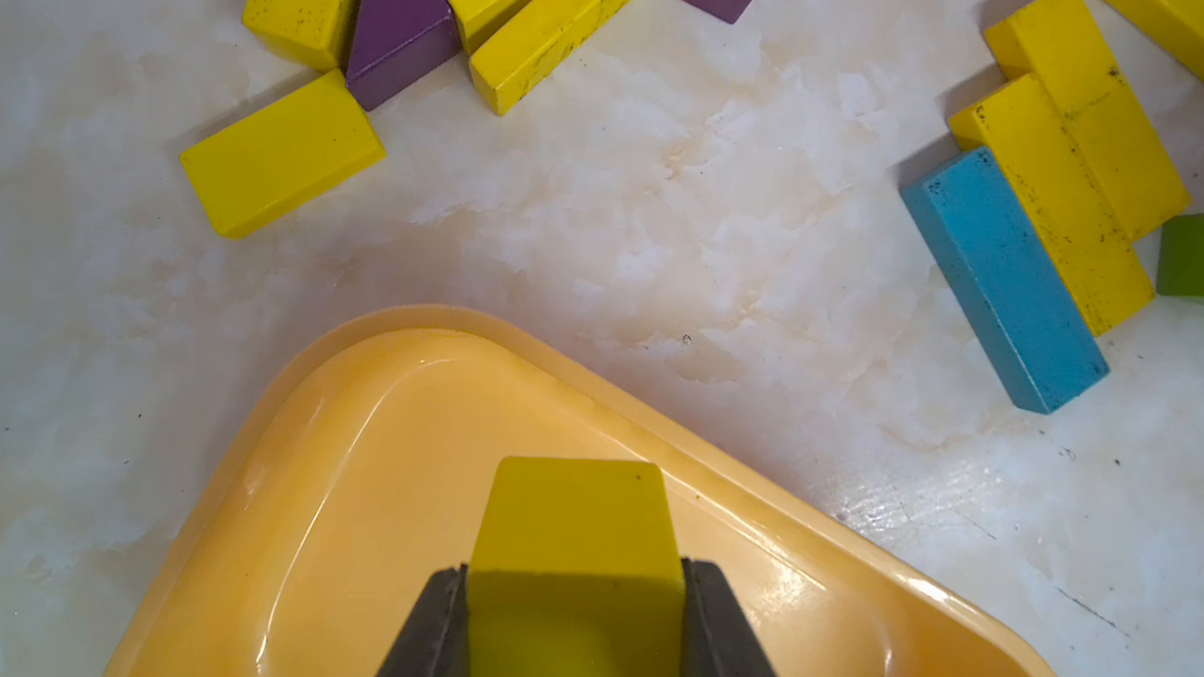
[request] The blue bar seen at (977, 229) — real length (cm)? Return JSON.
[reply] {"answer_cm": 9.0}
[request] Which is farther away in this picture, the blue bar seen at (977, 229) or the yellow cube seen at (577, 570)? Return JSON.
[reply] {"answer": "blue bar"}
